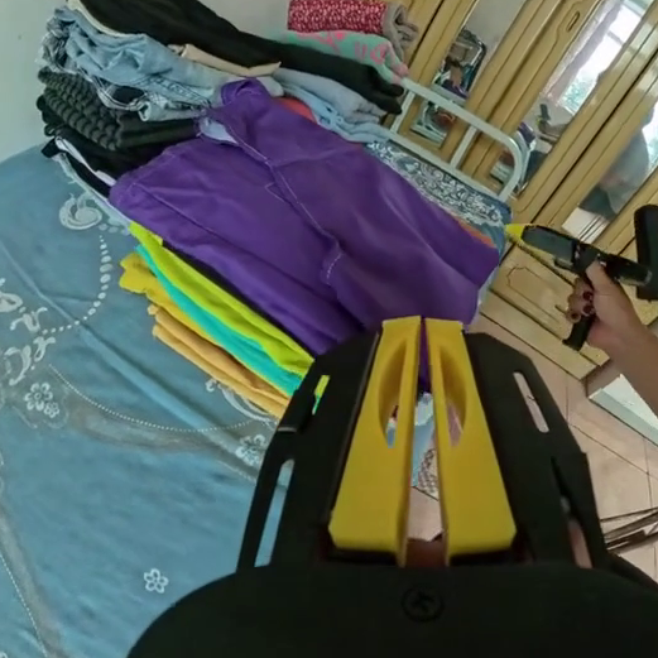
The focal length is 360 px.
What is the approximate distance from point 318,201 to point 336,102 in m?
0.665

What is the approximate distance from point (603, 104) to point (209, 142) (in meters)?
1.227

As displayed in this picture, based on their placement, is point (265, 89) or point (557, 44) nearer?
point (265, 89)

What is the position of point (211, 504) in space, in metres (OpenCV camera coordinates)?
(-0.140, 0.191, 0.368)

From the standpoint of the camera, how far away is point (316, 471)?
0.249 ft

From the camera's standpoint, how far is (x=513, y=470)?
0.216 ft

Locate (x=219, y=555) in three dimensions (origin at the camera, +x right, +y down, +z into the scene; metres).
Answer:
(-0.131, 0.237, 0.337)

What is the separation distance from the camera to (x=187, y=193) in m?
0.361

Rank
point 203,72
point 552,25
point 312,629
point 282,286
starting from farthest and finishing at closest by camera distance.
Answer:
point 552,25
point 203,72
point 282,286
point 312,629

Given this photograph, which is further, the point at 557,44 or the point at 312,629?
the point at 557,44

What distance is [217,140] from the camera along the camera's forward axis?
421mm

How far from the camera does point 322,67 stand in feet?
2.804

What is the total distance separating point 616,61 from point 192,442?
1466 millimetres

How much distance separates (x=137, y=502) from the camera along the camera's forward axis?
353mm

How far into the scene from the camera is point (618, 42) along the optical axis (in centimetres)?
64.6

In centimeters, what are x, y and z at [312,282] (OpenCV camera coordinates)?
(-1.7, -4.5, 34.6)

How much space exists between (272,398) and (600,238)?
1.456m

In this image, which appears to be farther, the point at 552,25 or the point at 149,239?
the point at 552,25

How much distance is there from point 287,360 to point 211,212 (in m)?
0.174

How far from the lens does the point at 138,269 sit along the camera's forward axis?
47.8cm

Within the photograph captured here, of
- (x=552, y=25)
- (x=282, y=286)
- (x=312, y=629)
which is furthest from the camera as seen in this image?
(x=552, y=25)

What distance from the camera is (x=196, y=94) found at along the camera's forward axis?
49.1 centimetres

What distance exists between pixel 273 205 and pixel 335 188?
87 millimetres
